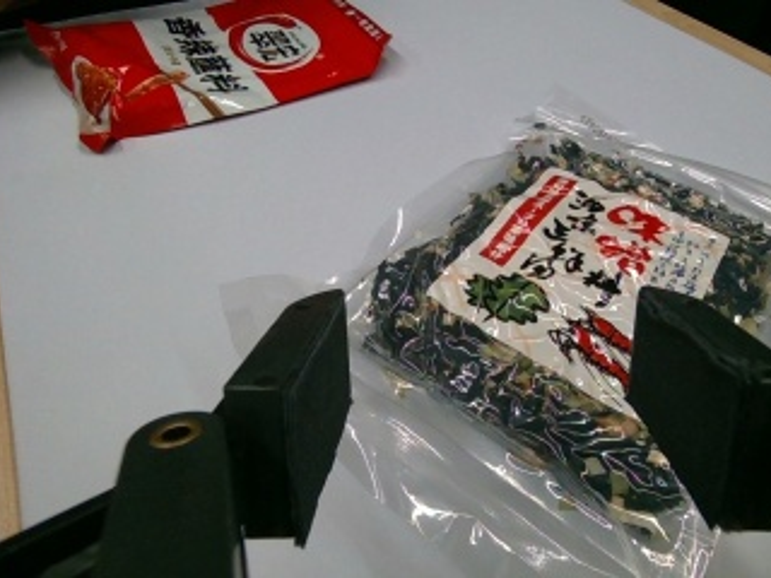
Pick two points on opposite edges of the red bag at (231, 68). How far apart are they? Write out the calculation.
Actual span ≈ 20.6 cm
Edges: (65, 86), (379, 53)
Span in the image = √((379 - 65)² + (86 - 53)²) = 316 px
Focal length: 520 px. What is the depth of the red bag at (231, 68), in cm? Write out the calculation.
Distance from the camera = focal length × actual span / span in the image = 520 × 20.6 / 316 = 33.9 cm
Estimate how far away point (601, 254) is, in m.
0.243
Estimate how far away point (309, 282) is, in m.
0.248
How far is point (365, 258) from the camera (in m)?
0.255
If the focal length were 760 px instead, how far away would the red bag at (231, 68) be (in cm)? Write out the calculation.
Distance from the camera = focal length × actual span / span in the image = 760 × 20.6 / 316 = 49.5 cm
